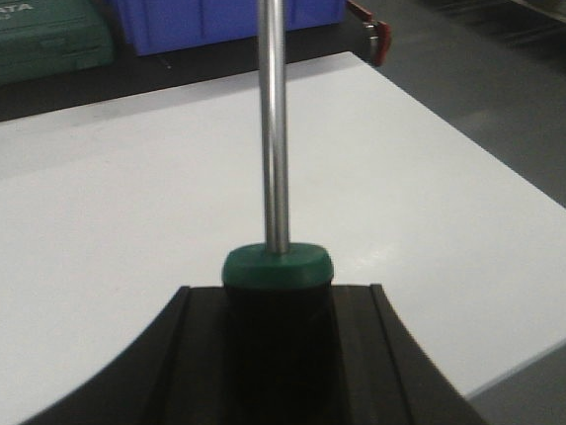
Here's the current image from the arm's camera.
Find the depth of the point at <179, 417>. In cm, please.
7.1 centimetres

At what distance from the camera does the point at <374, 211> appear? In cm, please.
65.8 centimetres

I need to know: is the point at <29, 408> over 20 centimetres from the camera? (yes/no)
yes

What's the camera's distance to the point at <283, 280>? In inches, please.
3.6 inches

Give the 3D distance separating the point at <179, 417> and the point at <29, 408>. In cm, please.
45.8 centimetres

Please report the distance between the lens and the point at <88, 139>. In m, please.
0.748 metres

